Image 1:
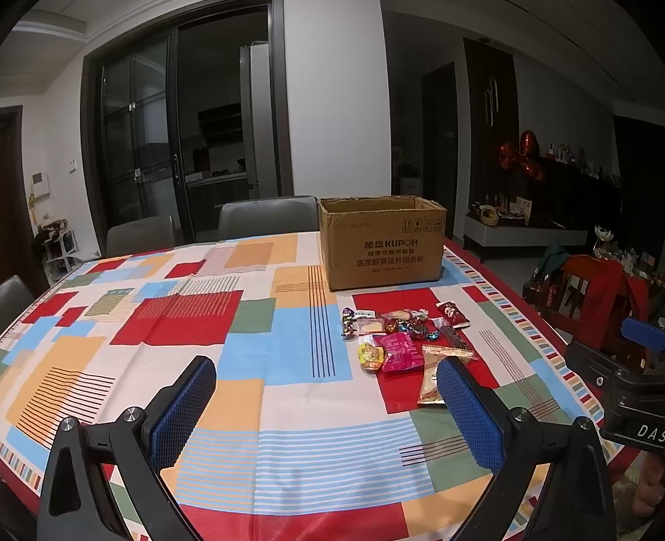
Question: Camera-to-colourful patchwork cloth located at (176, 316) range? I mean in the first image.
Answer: 0.441 m

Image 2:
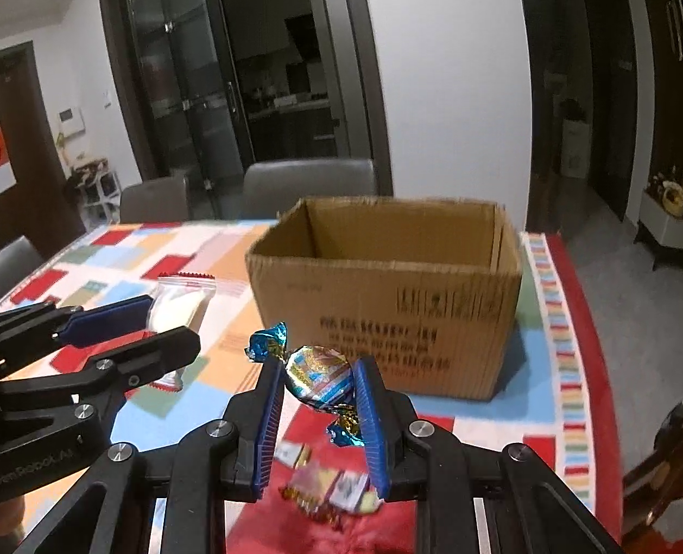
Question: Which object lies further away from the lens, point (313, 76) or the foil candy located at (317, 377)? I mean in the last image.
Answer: Point (313, 76)

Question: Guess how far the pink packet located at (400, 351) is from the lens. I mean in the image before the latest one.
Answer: 0.317 m

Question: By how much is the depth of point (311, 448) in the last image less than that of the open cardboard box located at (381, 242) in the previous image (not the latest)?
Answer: 0.192 m

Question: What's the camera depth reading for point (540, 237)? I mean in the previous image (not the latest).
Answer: 2.202 m

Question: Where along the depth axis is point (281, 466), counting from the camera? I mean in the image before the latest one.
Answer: 0.205 m

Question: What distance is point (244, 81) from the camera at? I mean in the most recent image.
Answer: 3.377 m

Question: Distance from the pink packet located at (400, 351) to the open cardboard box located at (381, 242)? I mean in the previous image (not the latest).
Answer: 0.218 m

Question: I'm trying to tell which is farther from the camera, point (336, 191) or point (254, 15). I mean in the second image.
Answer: Point (254, 15)

